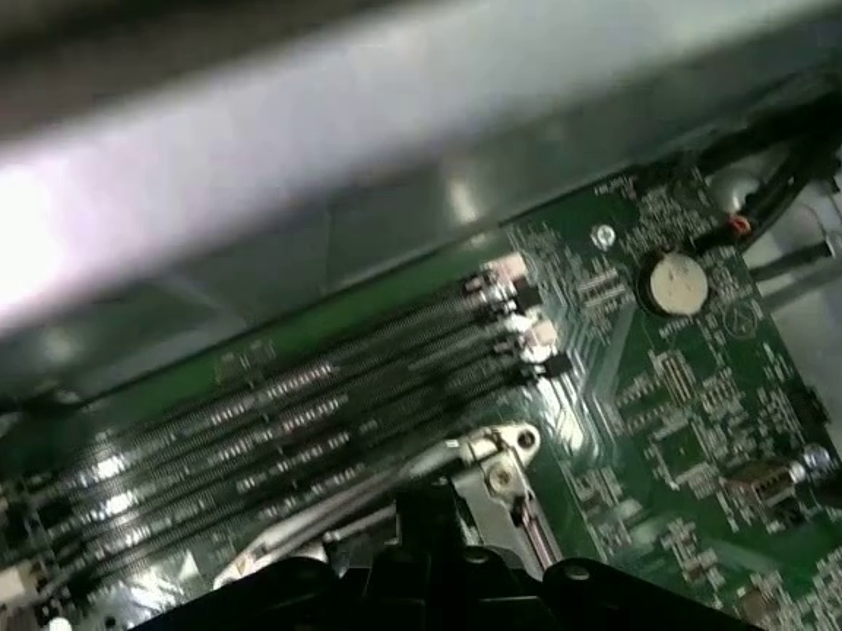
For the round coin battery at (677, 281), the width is 2 centimeters.
